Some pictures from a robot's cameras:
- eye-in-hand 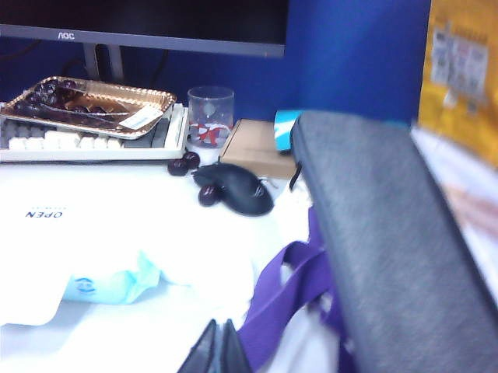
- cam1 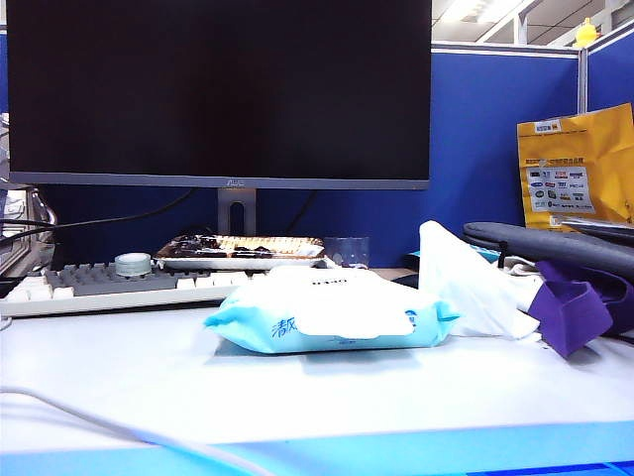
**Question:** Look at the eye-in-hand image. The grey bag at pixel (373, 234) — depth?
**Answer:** 281 millimetres

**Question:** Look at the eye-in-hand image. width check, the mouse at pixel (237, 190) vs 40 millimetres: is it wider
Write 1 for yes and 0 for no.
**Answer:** 1

